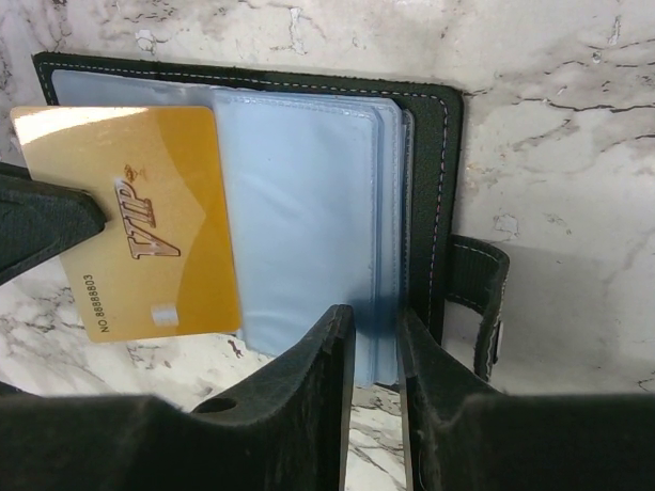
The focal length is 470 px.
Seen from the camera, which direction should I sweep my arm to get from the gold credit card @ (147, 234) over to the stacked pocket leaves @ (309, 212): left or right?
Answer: right
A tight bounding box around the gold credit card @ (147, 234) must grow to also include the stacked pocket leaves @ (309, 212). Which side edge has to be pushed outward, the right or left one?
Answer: right
